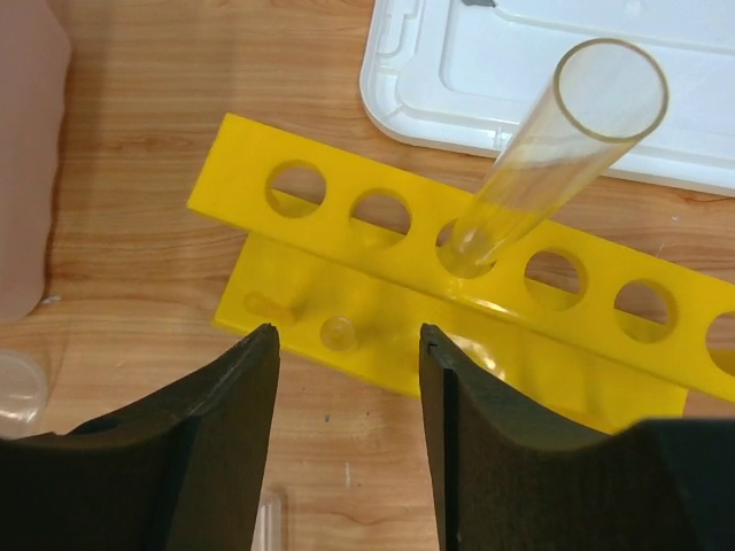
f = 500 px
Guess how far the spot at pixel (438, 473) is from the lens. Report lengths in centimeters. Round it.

11 cm.

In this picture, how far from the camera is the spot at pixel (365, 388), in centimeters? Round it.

25 cm.

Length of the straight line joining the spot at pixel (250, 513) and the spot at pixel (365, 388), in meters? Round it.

0.14 m.

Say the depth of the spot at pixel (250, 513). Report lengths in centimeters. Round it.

11 cm.

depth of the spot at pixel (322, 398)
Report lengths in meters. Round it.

0.25 m.

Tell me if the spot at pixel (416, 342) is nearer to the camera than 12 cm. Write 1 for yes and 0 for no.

0

